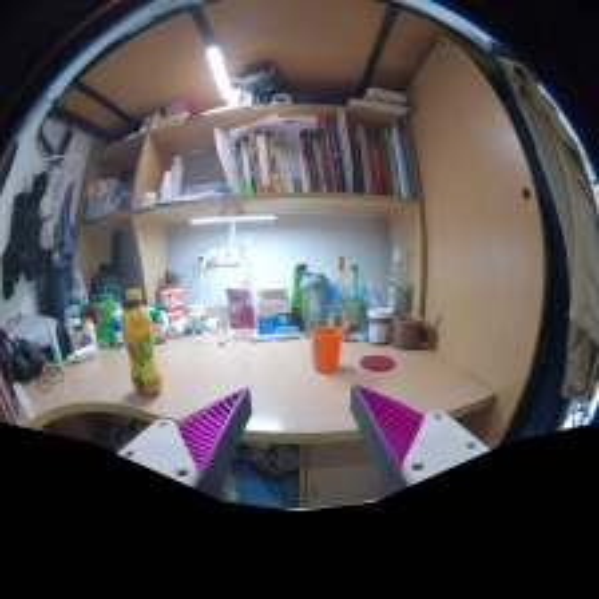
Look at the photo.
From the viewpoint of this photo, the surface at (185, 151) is 80 cm away.
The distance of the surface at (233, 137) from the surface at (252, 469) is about 157 cm.
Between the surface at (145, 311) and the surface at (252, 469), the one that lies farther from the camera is the surface at (252, 469).
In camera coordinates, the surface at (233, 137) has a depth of 65 cm.
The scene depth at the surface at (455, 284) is 53 cm.
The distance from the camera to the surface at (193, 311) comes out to 79 cm.
